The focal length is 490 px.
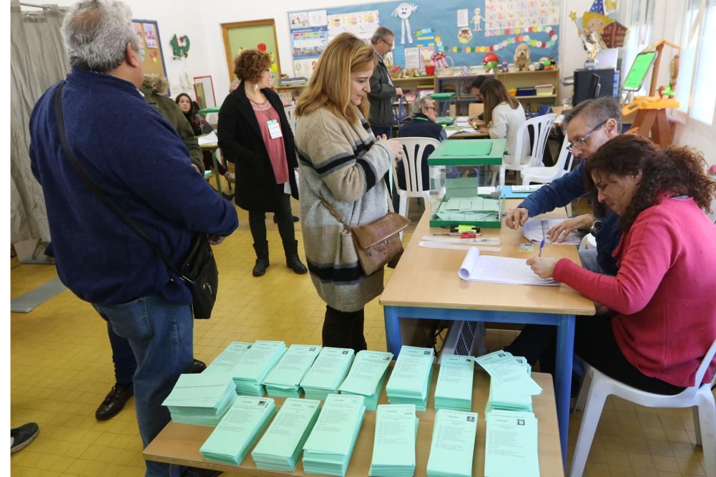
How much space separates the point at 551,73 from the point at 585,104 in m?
5.11

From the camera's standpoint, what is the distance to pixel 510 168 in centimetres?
435

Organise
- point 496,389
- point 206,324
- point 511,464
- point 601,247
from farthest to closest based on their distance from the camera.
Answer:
point 206,324 → point 601,247 → point 496,389 → point 511,464

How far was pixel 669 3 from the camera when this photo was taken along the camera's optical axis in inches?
158

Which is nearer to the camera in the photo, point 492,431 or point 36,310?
point 492,431

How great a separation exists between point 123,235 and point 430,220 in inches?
48.0

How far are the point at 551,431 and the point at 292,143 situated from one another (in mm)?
2599

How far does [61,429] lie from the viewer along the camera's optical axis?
217 cm

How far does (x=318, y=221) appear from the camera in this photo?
1.78 m

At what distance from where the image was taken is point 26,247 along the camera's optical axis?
427 centimetres

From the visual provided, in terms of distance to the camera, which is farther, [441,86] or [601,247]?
[441,86]

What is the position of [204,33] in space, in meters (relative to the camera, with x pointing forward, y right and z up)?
(7.41, -2.31, 3.09)

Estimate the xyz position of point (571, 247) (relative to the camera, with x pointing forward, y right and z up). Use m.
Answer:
(1.80, 0.78, -0.03)

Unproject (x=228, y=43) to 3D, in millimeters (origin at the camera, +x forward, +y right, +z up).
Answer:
(7543, -1978, 2983)

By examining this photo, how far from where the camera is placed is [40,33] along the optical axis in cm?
354

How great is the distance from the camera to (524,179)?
12.8 ft

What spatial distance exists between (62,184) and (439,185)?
4.76 feet

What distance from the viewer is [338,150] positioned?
5.44 ft

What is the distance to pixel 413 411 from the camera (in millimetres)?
1216

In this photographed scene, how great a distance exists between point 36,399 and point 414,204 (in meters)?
3.53

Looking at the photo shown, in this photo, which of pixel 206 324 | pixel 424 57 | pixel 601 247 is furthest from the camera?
pixel 424 57

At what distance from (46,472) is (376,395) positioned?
4.90 feet

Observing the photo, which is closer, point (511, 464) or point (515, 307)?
point (511, 464)
